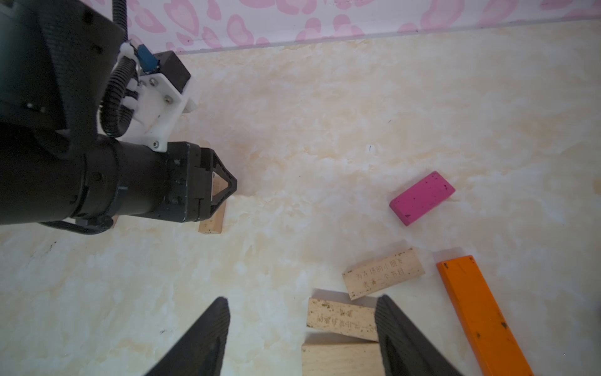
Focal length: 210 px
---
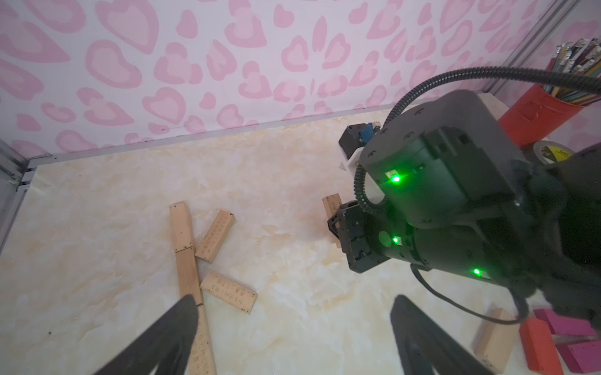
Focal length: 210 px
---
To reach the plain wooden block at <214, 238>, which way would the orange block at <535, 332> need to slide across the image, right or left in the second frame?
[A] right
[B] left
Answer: [B]
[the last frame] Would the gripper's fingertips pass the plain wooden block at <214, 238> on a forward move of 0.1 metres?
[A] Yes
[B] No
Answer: [B]
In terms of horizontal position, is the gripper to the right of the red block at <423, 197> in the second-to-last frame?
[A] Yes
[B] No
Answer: [B]
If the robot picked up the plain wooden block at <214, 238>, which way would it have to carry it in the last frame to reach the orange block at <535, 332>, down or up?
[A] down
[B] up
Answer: [A]
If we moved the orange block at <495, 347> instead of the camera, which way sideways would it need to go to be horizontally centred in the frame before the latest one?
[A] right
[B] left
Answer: [B]
